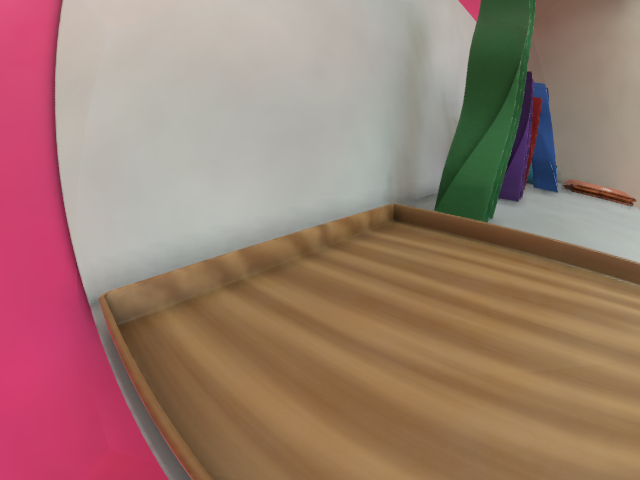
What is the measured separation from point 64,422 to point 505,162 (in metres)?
0.778

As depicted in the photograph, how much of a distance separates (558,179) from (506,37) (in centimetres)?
130.1

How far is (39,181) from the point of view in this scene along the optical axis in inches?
7.74

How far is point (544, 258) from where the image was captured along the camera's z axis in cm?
33.5

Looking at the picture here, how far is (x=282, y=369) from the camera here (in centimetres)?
18.1

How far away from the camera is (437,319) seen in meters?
0.230

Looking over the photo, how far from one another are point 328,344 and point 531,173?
4.274ft

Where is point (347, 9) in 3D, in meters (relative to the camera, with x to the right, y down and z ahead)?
(0.044, -0.370, 0.403)

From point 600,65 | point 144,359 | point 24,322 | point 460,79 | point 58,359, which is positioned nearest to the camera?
point 144,359

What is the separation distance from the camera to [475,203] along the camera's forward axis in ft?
1.508

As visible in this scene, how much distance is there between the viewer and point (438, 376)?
170 millimetres

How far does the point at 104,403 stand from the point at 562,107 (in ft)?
6.419

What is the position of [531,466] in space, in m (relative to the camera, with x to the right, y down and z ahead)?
(0.103, 0.110, 0.097)

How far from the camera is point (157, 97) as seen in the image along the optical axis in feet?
0.837

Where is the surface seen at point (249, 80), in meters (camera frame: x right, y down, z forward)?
(-0.083, -0.187, 0.325)

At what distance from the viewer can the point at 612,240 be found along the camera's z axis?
1.389 feet

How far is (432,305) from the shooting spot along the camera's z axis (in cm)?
25.0

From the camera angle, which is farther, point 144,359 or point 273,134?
point 273,134

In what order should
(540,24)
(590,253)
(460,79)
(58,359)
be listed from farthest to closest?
(540,24)
(460,79)
(590,253)
(58,359)

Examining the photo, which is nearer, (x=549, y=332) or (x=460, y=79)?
(x=549, y=332)

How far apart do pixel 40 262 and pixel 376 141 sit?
20.83 inches

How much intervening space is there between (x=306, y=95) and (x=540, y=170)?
97.4 centimetres

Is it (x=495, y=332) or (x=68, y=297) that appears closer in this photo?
(x=495, y=332)
